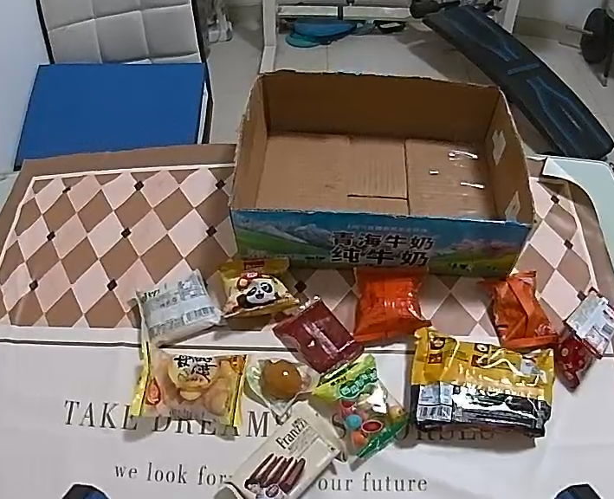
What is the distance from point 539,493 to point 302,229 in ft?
1.213

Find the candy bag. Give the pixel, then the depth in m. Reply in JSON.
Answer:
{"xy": [370, 416], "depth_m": 0.523}

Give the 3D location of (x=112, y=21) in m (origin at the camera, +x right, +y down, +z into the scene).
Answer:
(-0.468, -0.566, 1.152)

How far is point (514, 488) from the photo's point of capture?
1.558 ft

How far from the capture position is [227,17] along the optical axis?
7.438 feet

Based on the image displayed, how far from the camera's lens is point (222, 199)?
27.81 inches

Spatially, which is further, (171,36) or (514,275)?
(171,36)

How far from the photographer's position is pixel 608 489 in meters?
0.465

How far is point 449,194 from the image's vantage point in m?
0.691

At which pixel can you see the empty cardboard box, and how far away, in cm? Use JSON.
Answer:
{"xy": [383, 247], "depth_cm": 57.3}

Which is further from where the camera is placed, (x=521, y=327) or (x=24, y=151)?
(x=24, y=151)

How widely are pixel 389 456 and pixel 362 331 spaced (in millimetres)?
140

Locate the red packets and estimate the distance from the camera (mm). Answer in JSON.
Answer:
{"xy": [591, 338], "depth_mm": 540}

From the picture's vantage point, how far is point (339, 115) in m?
0.720

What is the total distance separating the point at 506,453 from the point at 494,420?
48mm

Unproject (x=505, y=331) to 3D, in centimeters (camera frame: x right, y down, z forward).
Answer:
(22.6, 8.9, 57.5)

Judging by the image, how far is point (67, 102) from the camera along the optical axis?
1117 millimetres

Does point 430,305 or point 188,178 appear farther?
point 188,178

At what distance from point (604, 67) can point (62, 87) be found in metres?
2.220

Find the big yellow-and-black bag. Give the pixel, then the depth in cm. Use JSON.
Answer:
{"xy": [487, 385], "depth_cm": 51.1}

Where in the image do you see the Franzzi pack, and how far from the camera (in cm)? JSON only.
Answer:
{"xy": [279, 468], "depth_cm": 49.3}

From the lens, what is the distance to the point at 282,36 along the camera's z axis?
2.235m
